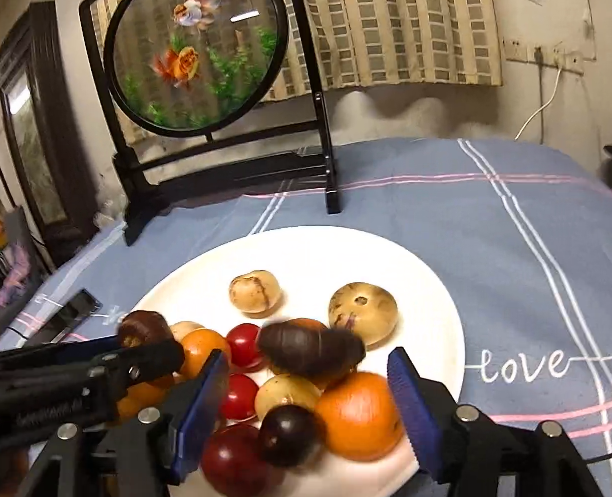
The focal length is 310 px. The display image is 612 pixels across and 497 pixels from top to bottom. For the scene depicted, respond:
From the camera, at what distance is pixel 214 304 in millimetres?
263

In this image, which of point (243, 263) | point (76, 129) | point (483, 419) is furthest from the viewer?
point (76, 129)

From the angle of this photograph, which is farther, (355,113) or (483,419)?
(355,113)

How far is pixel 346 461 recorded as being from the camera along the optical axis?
133 millimetres

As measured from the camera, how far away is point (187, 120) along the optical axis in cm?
41.4

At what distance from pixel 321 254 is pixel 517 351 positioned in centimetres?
17.9

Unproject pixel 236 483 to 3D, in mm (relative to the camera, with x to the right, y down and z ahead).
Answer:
(-32, 105, 107)

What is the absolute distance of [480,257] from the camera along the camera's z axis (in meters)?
0.243

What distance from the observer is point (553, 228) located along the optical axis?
0.797ft

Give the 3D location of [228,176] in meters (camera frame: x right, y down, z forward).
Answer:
(-0.120, -0.112, 0.458)

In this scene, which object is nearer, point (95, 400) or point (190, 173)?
point (95, 400)

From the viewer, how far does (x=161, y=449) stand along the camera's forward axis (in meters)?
0.061

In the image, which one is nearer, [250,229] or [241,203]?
[250,229]

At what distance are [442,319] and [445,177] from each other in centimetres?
26.7

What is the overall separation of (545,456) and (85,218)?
5.555ft

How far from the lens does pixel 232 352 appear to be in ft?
0.607

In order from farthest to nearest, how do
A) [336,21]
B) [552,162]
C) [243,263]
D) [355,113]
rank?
[355,113], [336,21], [552,162], [243,263]

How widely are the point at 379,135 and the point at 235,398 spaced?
1.002m

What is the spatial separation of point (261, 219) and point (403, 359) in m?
0.330

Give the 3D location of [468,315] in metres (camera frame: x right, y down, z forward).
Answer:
(0.119, 0.047, 0.199)

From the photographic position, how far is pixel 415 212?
0.327m

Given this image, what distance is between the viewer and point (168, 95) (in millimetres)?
392

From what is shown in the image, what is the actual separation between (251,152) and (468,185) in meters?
0.923
